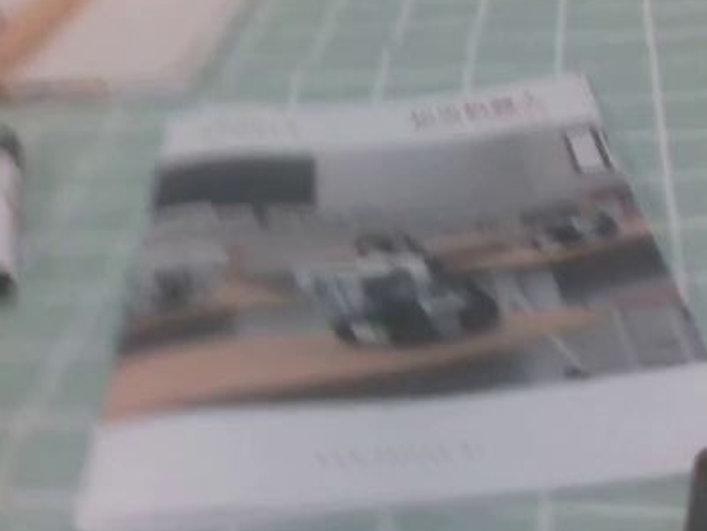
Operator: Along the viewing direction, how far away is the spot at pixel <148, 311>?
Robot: approximately 43.5cm
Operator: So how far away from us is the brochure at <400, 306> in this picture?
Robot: approximately 41.9cm
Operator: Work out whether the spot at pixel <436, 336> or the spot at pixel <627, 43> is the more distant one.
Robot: the spot at pixel <627, 43>
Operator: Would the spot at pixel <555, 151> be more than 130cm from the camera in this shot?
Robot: no
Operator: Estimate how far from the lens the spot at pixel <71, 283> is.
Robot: approximately 48.0cm
